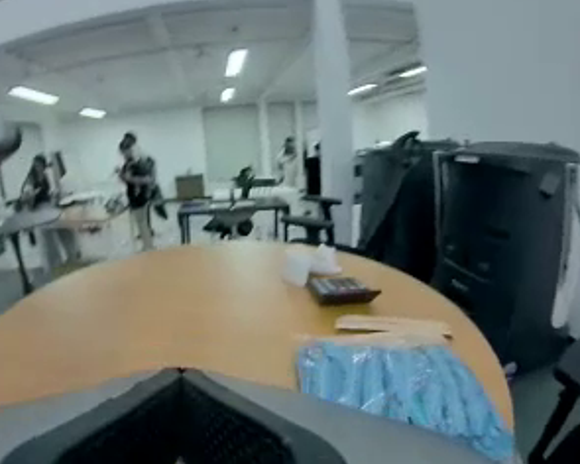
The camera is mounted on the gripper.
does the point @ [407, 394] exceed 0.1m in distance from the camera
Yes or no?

Yes

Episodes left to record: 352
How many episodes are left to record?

There are 352 episodes left to record.

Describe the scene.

A round wooden table stands in a bright white room, with a few small items on its right side, including something blue in clear plastic. Behind it are people, desks and a white pillar. Large dark cases or bins stand on the right.

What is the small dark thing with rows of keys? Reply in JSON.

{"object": "calculator"}

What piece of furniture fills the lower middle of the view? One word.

Table

